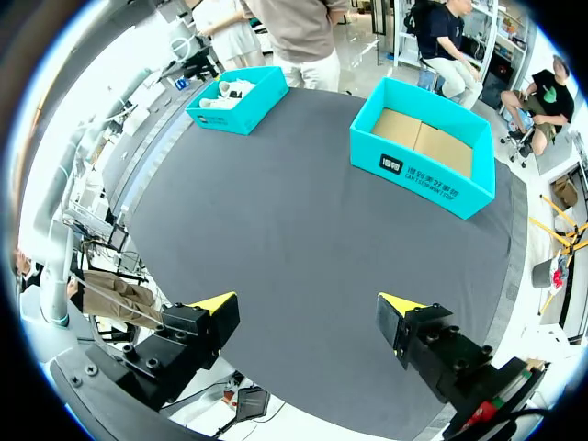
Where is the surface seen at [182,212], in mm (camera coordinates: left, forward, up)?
(461, 596, 49)

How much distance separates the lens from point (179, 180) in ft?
2.154

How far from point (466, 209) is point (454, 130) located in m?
0.301

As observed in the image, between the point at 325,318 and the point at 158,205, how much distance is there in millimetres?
794

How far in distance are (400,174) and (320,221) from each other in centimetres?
23.5

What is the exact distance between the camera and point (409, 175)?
1.337 ft

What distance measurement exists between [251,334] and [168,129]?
1416mm

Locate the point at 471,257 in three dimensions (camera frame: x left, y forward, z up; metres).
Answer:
(-0.428, 0.368, -0.083)

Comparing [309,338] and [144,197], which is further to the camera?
[144,197]

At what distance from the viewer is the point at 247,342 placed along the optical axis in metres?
0.420

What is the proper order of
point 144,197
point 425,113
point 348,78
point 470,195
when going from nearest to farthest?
point 470,195 → point 425,113 → point 144,197 → point 348,78

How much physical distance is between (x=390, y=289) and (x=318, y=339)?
0.662ft

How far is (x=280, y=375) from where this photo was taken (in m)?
0.378

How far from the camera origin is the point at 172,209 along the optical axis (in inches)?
24.27

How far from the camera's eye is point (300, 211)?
0.499m

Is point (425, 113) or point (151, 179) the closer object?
point (425, 113)

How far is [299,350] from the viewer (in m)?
0.394

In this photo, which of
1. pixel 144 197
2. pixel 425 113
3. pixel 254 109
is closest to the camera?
pixel 425 113

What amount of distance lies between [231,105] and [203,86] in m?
0.903

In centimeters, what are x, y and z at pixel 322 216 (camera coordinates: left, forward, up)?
(-3.6, 48.3, 2.5)

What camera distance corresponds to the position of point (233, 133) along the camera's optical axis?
664 millimetres

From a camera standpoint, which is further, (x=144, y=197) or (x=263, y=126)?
(x=144, y=197)

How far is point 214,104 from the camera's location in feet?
2.064
